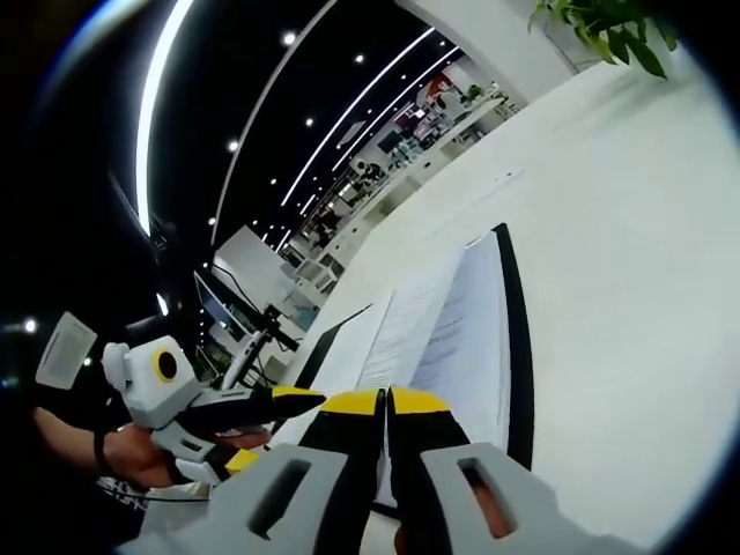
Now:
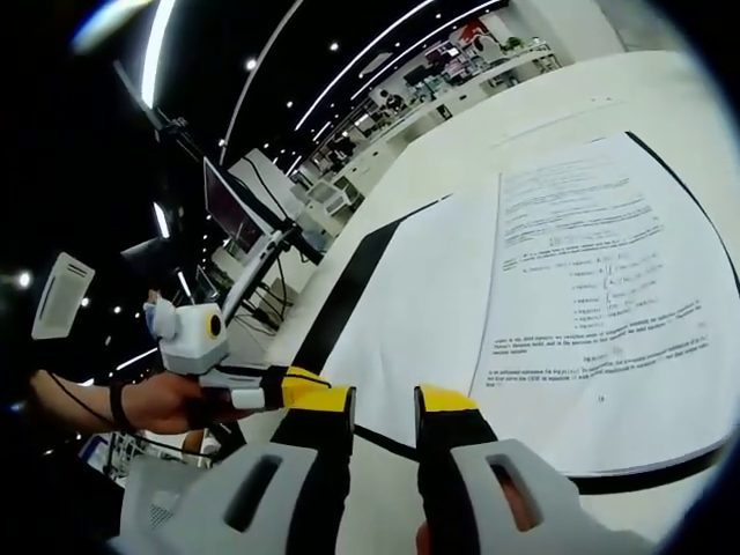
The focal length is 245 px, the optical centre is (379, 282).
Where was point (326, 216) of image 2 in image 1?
[316, 293]
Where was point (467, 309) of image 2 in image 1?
hidden
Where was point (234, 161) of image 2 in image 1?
[224, 239]
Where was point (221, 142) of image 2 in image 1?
[212, 221]
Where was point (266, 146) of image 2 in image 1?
[255, 222]
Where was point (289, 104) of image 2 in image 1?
[273, 181]
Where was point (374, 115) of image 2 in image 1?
[355, 184]
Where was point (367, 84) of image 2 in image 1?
[345, 155]
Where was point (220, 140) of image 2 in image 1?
[210, 219]
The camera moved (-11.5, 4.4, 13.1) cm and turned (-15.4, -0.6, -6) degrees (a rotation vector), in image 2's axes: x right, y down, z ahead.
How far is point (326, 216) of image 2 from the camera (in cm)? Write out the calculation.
Same point in image 1: (316, 293)
Lens distortion: small
Corrected for the turn = (316, 293) rotated by (15.4, 0.6, 6) degrees = (320, 220)
Disparity in x = 320 − 326 = -6 px, too small to triangulate
Estimated depth ≈ 338.1 cm
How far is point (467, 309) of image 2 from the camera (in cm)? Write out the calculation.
Same point in image 1: hidden, so can't triangulate
Estimated depth ≈ 17.0 cm
